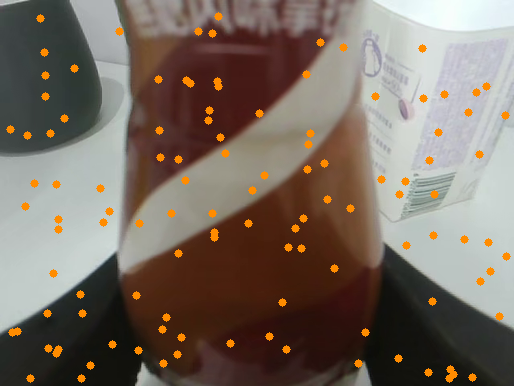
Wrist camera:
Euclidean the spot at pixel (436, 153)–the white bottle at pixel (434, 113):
1.9 centimeters.
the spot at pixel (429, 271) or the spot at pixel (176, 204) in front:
The spot at pixel (176, 204).
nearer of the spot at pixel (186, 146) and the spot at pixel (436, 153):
The spot at pixel (186, 146).
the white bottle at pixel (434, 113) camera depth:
14.3 centimeters.
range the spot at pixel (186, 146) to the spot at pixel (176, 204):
1.0 centimeters.
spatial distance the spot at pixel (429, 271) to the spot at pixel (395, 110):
6.2 centimeters.
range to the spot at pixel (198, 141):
6.5 centimeters.
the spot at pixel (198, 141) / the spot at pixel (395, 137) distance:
10.9 centimeters.
